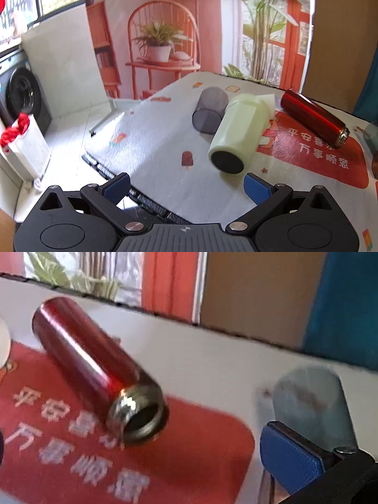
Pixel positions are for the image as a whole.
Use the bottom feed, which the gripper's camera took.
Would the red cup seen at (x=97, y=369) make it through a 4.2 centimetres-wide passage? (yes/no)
No
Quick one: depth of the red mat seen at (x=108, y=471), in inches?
Around 12.3 inches
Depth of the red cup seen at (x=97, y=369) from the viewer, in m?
Around 0.348 metres
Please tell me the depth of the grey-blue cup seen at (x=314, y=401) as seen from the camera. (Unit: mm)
Around 305 millimetres
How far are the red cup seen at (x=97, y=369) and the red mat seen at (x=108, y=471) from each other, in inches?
Around 3.5 inches
